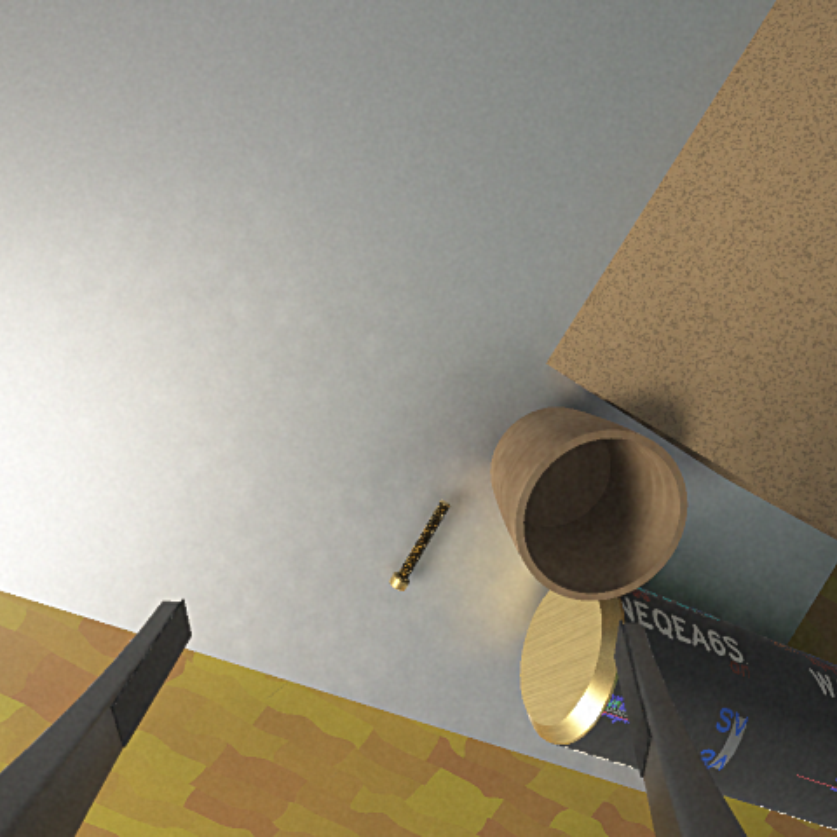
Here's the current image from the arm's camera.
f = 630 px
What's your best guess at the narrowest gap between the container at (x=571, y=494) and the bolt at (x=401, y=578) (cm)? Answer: around 1.5 cm
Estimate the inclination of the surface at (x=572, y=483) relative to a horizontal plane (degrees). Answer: around 0 degrees
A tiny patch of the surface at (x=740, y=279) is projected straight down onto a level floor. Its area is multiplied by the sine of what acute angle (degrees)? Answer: around 40 degrees
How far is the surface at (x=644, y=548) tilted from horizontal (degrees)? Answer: around 88 degrees
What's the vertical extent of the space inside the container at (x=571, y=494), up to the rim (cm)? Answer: around 4.0 cm
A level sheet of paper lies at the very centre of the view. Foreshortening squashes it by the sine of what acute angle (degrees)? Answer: around 75 degrees
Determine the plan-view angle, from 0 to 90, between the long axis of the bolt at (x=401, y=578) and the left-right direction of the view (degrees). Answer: around 61 degrees
